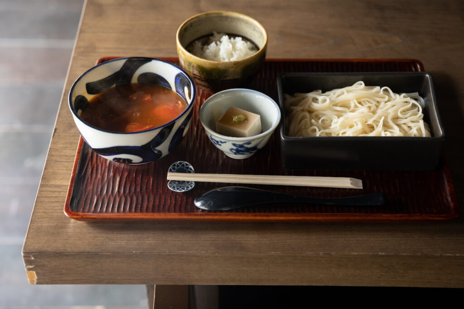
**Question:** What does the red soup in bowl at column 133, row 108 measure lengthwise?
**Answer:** Around 4.7 inches long.

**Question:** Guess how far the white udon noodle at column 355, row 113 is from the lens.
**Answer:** It's about 29.3 inches away.

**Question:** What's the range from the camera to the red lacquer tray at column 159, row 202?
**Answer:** Somewhere near 27.3 inches.

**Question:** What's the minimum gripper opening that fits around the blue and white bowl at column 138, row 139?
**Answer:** Roughly 5.2 inches.

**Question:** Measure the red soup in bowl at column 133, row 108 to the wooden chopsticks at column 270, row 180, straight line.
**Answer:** approx 6.9 inches

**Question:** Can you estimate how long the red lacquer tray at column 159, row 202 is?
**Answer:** It measures roughly 15.9 inches.

